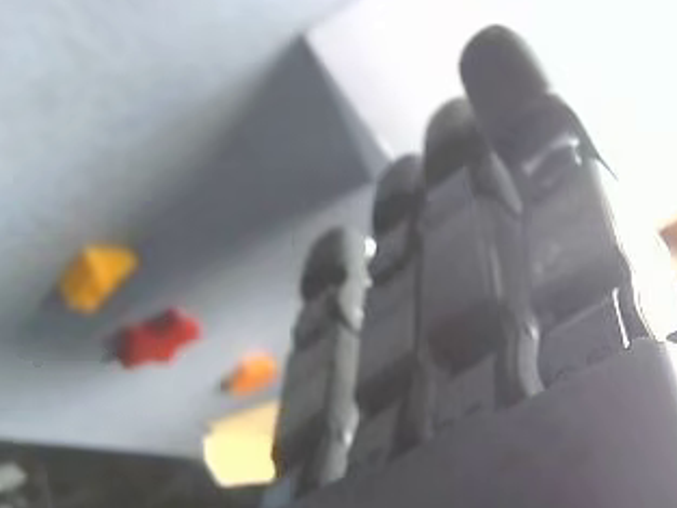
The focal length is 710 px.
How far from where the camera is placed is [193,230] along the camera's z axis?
1.449 feet

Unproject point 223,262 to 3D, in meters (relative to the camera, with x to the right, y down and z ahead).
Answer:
(-0.079, 0.006, 0.492)

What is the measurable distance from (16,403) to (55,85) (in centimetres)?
29.3

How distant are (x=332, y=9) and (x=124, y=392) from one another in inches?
14.81

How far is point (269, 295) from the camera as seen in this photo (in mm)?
576

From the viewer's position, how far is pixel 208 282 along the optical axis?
1.667 ft

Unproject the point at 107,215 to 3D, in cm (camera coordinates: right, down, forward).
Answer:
(-12.3, -2.0, 38.4)

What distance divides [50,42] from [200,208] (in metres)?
0.16

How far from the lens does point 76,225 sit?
0.38m

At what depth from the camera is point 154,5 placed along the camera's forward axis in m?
0.29

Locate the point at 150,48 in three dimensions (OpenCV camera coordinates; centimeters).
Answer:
(-7.9, -8.5, 30.9)

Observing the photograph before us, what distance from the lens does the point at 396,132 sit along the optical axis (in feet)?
1.03

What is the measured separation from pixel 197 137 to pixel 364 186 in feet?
0.54

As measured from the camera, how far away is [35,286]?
0.40m

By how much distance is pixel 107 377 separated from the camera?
54.8 centimetres

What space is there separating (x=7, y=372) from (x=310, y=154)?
0.806ft

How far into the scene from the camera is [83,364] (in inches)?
20.11
